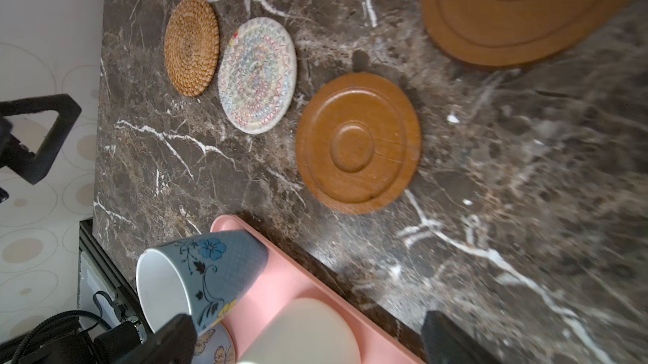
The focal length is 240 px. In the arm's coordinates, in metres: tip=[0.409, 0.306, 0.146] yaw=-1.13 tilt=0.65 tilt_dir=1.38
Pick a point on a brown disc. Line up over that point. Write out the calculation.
Brown disc: at (357, 143)
Where the gripper would land: (386, 238)
Error right in the picture ~ -0.023 m
Error up in the picture ~ 0.075 m
Picture right, in the arm's axes = (cos(yaw), sin(yaw)) = (cos(-1.13), sin(-1.13)) = (0.427, -0.904)
Picture up, in the arm's axes = (-sin(yaw), cos(yaw)) = (0.904, 0.427)
Move = error right * picture right + error up * picture up = -0.023 * (0.427, -0.904) + 0.075 * (0.904, 0.427) = (0.058, 0.053) m
Target = tip + move = (0.409, 0.306) + (0.058, 0.053) = (0.467, 0.359) m
Distance to move = sqrt(0.058**2 + 0.053**2) = 0.079 m
Already lined up (within 0.02 m)? 0.079 >= 0.02, so no
